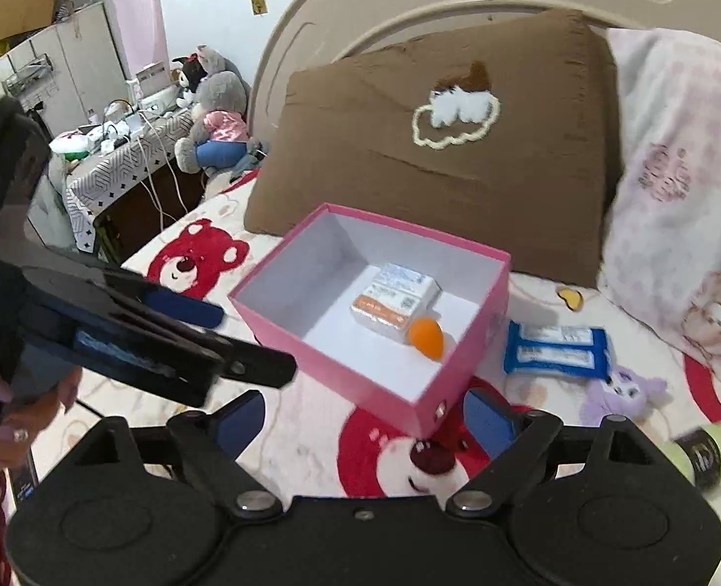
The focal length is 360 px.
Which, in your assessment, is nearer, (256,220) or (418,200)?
(418,200)

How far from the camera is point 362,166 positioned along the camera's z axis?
55.3 cm

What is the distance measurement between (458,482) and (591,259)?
317mm

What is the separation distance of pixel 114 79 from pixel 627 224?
2.691 m

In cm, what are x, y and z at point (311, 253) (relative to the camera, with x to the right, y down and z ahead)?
(-7.0, -5.7, 53.0)

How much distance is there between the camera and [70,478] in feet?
0.167

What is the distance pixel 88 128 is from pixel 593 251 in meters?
1.911

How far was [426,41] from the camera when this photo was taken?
0.466 m

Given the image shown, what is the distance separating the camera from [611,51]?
287 mm

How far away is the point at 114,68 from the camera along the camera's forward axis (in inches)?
66.40

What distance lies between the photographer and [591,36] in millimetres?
293

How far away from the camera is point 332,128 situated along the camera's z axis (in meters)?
0.597

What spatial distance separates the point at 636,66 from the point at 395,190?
37.9 centimetres

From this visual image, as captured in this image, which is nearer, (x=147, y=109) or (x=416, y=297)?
(x=416, y=297)

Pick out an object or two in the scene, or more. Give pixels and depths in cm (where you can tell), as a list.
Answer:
- purple plush toy [621,390]: 30.9 cm
- orange egg-shaped sponge [426,336]: 42.4 cm
- pink box [375,390]: 32.2 cm
- green yarn ball [704,452]

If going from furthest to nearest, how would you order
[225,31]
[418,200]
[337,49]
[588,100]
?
[225,31]
[337,49]
[418,200]
[588,100]

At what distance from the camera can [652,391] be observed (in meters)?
0.296

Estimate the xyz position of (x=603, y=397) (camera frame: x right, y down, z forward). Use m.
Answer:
(0.254, 0.106, 0.318)
